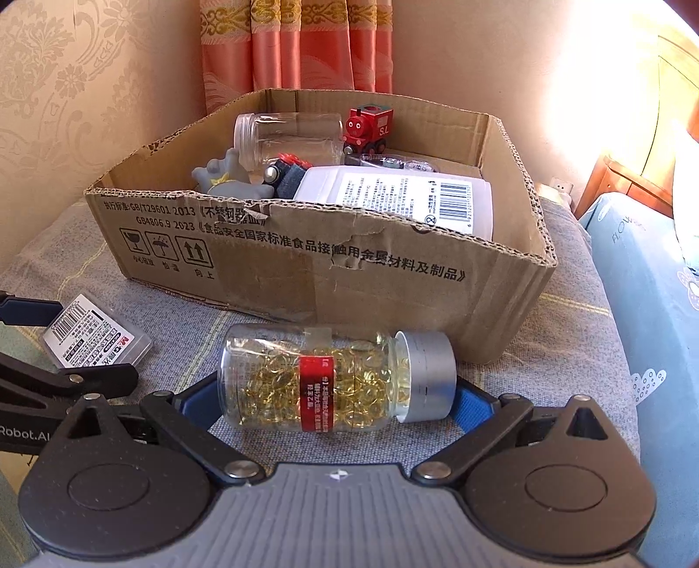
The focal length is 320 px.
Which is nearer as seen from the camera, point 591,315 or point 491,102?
point 591,315

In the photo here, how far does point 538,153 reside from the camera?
0.813m

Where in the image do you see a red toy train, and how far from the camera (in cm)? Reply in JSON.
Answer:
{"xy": [369, 127], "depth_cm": 26.5}

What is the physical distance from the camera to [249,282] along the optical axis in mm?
157

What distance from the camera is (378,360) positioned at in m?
0.127

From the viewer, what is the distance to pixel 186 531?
0.120 ft

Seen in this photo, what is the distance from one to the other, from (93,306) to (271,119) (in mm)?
200

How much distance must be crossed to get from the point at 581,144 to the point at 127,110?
3.797 ft

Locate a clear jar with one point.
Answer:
[288, 136]

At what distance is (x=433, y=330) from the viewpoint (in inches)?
5.68

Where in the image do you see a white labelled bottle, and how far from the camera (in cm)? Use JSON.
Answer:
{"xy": [393, 197], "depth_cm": 12.1}

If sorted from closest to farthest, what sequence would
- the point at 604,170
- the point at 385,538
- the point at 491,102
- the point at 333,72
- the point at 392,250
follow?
the point at 385,538, the point at 392,250, the point at 333,72, the point at 604,170, the point at 491,102

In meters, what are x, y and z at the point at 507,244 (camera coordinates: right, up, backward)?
(0.097, 0.032, -0.168)

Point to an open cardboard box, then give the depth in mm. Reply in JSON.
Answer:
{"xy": [332, 262], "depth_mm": 132}

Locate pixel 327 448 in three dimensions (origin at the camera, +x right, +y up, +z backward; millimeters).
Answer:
(-5, -66, -135)

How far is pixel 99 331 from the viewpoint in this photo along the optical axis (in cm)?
16.4

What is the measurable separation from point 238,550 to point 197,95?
23.94 inches

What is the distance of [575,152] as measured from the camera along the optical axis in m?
0.751

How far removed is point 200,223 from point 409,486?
0.436ft

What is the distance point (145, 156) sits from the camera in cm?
18.3

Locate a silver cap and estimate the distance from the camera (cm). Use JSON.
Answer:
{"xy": [430, 376], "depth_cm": 11.7}

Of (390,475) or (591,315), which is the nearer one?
(390,475)
